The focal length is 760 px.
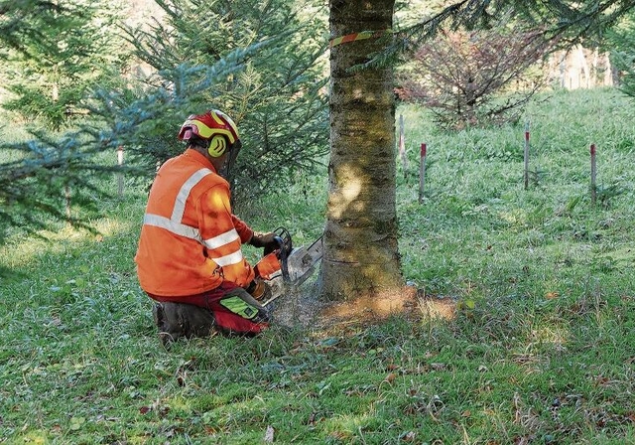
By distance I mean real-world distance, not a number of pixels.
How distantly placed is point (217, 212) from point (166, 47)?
4640 mm

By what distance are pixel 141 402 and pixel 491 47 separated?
1603 centimetres

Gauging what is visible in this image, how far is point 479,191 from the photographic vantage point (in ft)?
37.4

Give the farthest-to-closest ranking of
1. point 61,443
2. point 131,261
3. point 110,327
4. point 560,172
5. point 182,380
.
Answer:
1. point 560,172
2. point 131,261
3. point 110,327
4. point 182,380
5. point 61,443

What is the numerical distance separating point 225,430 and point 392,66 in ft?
8.80

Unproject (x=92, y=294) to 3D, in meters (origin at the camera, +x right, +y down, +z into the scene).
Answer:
(-1.98, 0.64, 6.71)

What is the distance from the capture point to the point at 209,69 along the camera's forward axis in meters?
2.68

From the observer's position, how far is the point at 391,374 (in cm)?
438

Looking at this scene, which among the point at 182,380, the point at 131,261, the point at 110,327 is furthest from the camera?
the point at 131,261

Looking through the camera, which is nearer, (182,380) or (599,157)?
(182,380)

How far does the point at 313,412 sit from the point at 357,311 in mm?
1551

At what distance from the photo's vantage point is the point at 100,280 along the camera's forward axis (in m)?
7.23

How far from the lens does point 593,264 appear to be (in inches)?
270

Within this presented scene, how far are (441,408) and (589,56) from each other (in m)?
40.3

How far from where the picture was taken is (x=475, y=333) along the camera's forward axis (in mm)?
5059

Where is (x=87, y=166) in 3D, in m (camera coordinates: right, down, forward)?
(-0.74, -0.18, 2.44)

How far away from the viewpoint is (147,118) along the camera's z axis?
8.32ft

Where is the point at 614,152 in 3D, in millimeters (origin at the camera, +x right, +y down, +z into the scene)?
(5413, -1274, 13844)

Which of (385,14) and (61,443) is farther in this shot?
(385,14)

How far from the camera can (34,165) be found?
2408 millimetres

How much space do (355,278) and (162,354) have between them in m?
1.49

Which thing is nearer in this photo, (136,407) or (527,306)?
(136,407)

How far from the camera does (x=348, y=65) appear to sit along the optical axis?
544 centimetres
